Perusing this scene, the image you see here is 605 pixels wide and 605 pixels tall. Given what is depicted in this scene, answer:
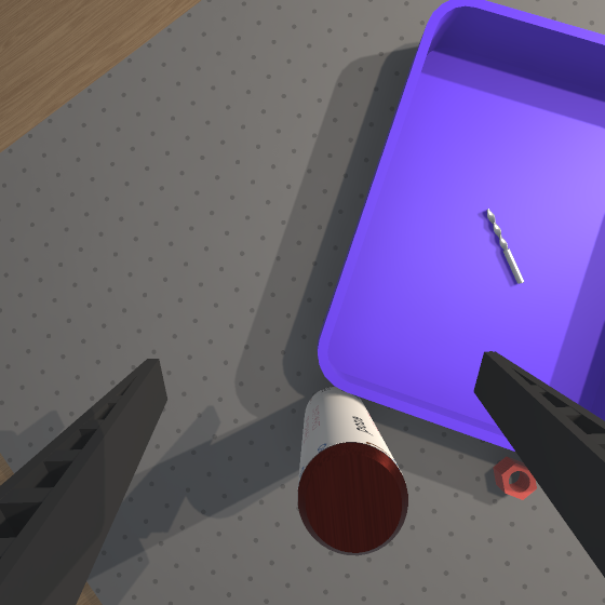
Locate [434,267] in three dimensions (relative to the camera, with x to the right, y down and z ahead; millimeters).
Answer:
(115, -30, 287)

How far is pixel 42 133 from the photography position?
1.009 feet

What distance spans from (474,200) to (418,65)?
116 mm

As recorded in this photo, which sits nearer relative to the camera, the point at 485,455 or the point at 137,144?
the point at 485,455

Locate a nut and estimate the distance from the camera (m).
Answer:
[520, 484], 0.276 m

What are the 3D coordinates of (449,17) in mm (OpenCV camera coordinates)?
(117, -226, 263)

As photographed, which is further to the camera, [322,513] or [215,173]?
[215,173]

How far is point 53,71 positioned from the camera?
100.9 centimetres

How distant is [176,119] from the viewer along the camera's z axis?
30.4 cm

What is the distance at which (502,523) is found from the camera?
28.0 centimetres

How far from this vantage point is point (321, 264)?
0.29m

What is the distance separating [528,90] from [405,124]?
111mm

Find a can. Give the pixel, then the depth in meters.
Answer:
(348, 476), 0.155 meters

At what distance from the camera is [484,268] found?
28.6cm

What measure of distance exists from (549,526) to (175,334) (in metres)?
0.36

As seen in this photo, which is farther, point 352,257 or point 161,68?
point 161,68

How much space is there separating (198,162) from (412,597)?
0.42 metres

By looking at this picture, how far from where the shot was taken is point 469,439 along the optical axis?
0.932 feet

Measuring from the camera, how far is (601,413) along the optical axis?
0.881ft

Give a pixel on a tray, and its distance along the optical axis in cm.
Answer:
[440, 244], 28.8 cm
